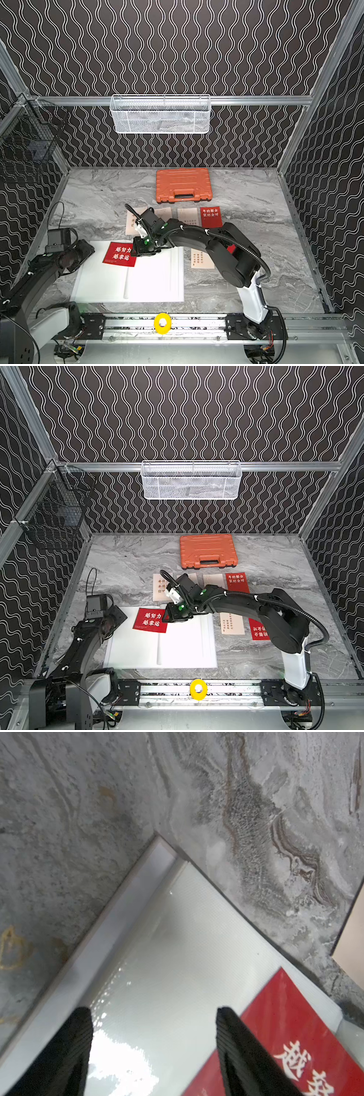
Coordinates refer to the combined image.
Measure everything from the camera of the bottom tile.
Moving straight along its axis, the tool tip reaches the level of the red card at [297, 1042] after 0.032 m.
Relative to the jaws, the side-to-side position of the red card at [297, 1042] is 0.087 m right.
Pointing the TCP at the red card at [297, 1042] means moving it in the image down.
